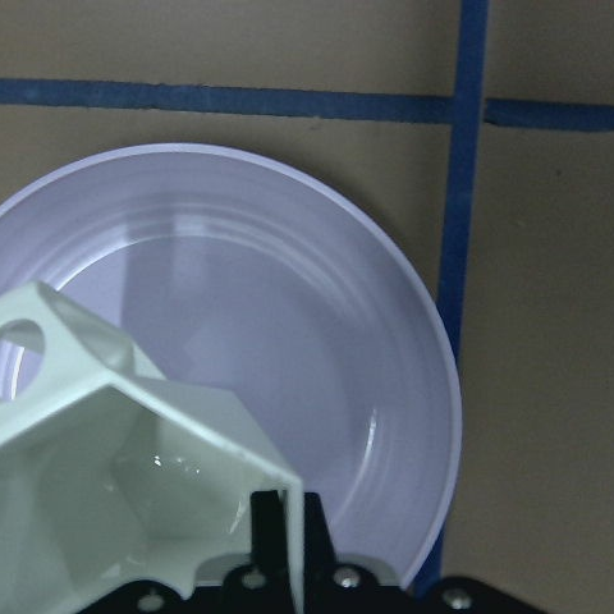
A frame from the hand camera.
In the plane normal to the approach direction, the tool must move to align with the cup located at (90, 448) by 65 mm to the left and 7 mm up.
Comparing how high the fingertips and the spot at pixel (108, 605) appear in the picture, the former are higher.
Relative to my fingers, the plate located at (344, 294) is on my right.
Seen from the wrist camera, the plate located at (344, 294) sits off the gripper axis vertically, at 57 mm up.
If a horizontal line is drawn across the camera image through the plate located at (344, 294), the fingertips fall below it.
